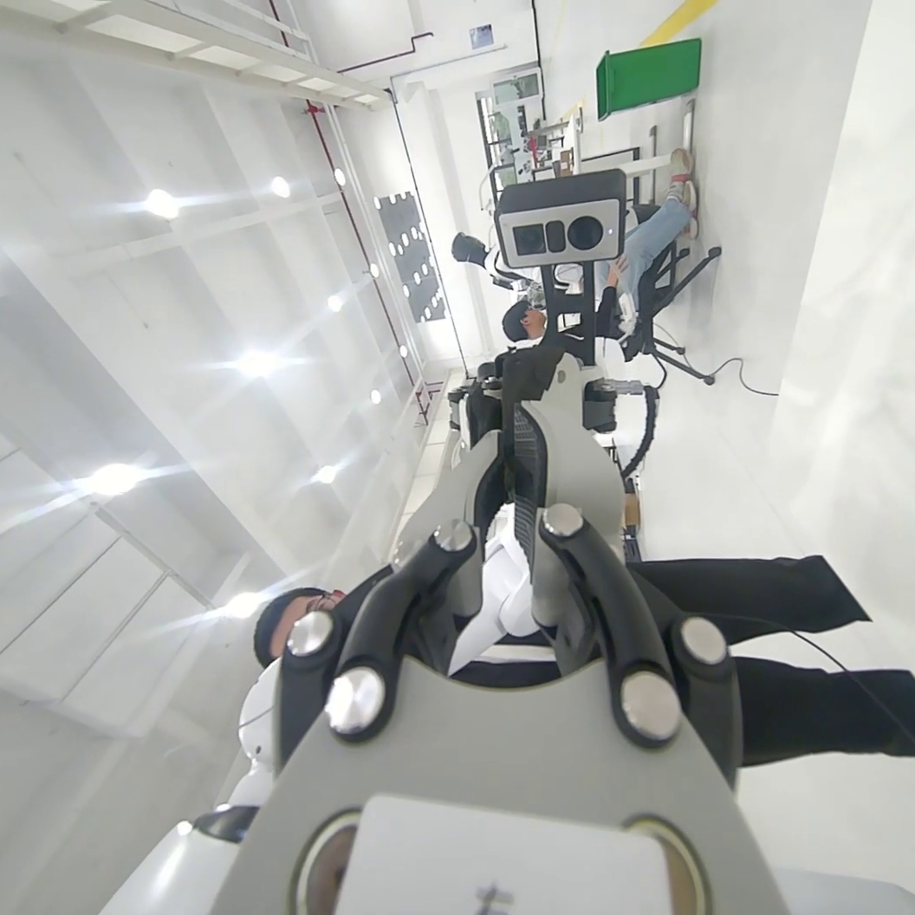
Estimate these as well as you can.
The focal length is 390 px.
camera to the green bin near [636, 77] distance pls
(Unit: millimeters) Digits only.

1862

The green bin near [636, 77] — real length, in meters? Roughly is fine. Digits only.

0.49

